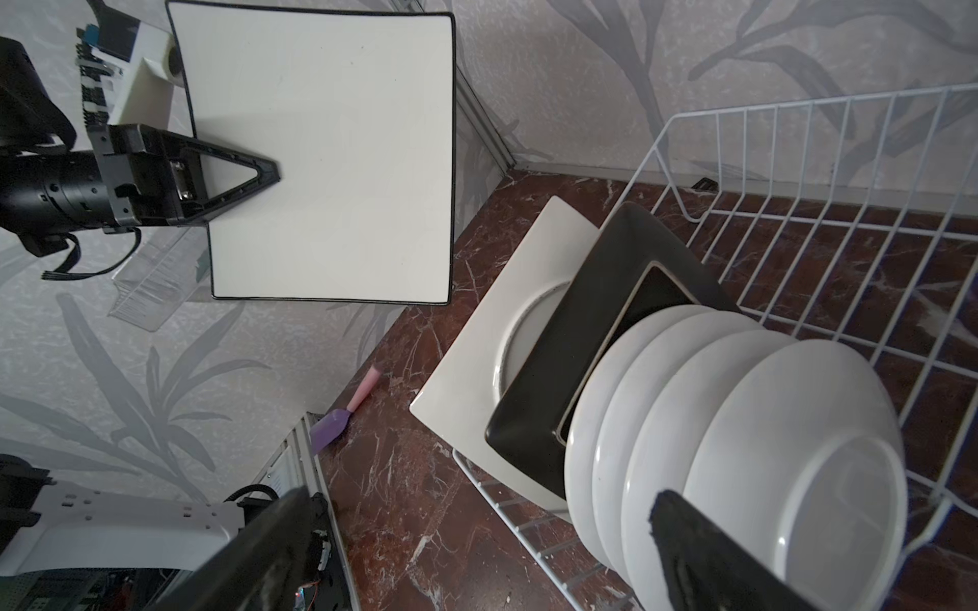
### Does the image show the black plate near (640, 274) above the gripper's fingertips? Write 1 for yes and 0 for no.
1

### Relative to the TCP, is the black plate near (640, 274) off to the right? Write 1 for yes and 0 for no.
1

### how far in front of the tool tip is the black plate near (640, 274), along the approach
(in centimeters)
Roughly 16.4 centimeters

